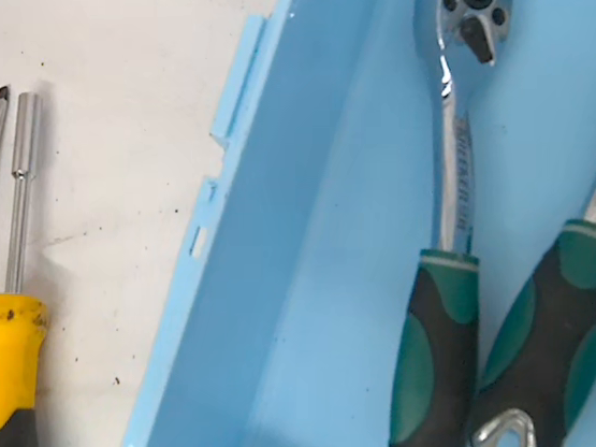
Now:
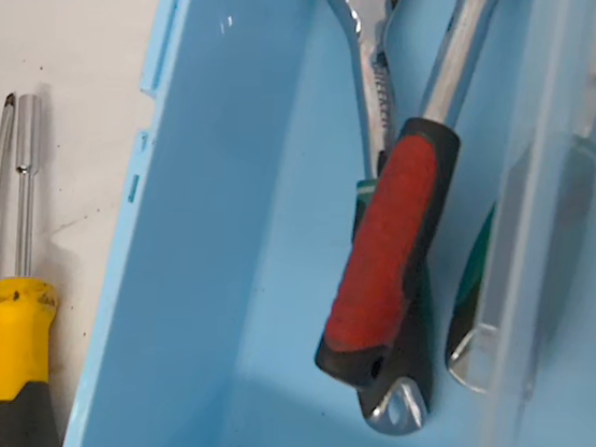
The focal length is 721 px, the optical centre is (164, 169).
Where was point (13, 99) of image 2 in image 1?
[8, 93]
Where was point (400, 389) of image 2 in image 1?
out of view
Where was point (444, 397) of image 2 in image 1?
out of view
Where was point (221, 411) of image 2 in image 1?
out of view
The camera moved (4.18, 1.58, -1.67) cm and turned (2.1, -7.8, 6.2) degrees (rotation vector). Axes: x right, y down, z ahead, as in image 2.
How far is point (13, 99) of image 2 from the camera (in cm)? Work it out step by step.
In image 1: (8, 93)
Lens distortion: small
Corrected for the turn = (8, 93) rotated by (-2.1, 7.8, -6.2) degrees = (103, 133)
Disparity in x = 103 - 13 = 90 px
Pixels from centre = 103 - 164 = -61 px
Depth = (focal length * move right - pixels from centre * move ahead) / disparity = (721 * 4.18 - (-61) * (-1.67)) / 90 = (3013.78 - 101.87) / 90 = 2911.91 / 90 = 32.4 cm
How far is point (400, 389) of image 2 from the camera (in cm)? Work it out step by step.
In image 1: out of view, so can't triangulate
Depth: about 19.3 cm
